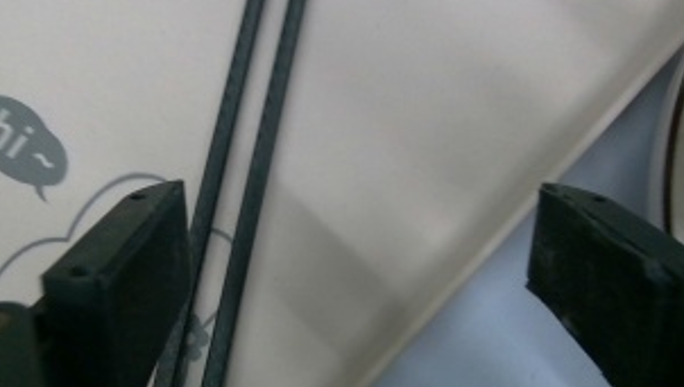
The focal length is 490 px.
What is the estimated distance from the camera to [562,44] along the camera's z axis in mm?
145

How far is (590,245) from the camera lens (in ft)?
0.267

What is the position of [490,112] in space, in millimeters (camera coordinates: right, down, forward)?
(42, -24, 143)

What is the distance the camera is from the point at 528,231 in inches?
5.68

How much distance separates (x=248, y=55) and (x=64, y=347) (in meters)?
0.096

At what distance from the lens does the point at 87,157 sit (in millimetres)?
136

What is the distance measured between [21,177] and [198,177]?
5.0 cm

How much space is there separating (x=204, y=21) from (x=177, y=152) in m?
0.039

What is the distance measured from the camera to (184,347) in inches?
5.31

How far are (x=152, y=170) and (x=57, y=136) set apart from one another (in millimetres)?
29

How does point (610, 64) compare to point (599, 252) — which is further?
point (610, 64)

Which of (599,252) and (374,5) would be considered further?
(374,5)

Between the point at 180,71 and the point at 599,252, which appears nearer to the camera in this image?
the point at 599,252

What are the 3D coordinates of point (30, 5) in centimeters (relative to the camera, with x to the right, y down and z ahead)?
(-9.0, -5.5, 13.6)

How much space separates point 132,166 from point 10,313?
0.078 meters

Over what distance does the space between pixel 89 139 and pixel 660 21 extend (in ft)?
0.552

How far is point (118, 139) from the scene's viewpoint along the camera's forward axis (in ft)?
0.448

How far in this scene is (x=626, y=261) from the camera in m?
0.074

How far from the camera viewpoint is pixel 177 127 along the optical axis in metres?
0.138

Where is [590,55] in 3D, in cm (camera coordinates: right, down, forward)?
(7.2, -4.0, 14.5)

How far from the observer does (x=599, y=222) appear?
8.1 centimetres
